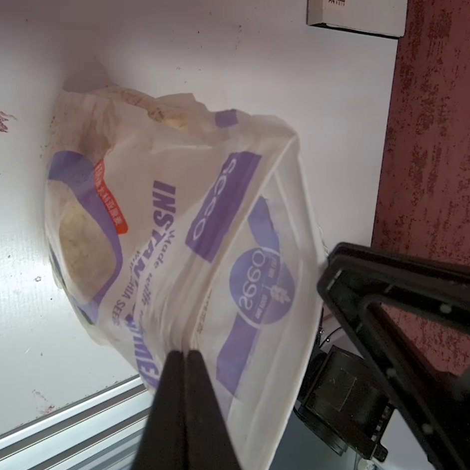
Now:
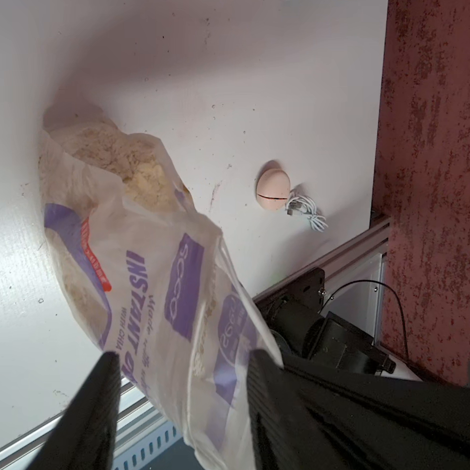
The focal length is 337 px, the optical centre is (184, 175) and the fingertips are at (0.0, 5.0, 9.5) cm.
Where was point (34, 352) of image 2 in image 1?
[20, 339]
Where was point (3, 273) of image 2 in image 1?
[4, 238]
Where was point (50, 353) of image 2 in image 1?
[37, 344]
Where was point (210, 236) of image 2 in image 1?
[275, 141]
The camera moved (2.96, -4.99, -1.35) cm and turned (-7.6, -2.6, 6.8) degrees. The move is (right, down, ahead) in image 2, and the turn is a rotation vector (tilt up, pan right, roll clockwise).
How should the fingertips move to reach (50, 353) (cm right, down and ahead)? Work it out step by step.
Same point in image 1: (37, 344)
Lens distortion: small
Without the rotation = (37, 344) rotated by (7.6, 2.6, -6.8) degrees = (79, 303)
Disparity in y = 303 - 353 = -50 px
Pixels from centre = 303 - 175 = 128 px
Depth = (focal length * move down - pixels from centre * move ahead) / disparity = (337 * (-4.99) - 128 * (-1.35)) / (-50) = (-1681.63 - (-172.8)) / (-50) = -1508.83 / (-50) = 30.2 cm
Right of the camera: about -12.0 cm
Down from the camera: about 15.0 cm
Offset = (right, down, depth) - fingertips = (-12.0, 15.0, 30.2) - (0.0, 5.0, 9.5) = (-12.0, 10.0, 20.7) cm
Would closing now pinch that exact spot? no
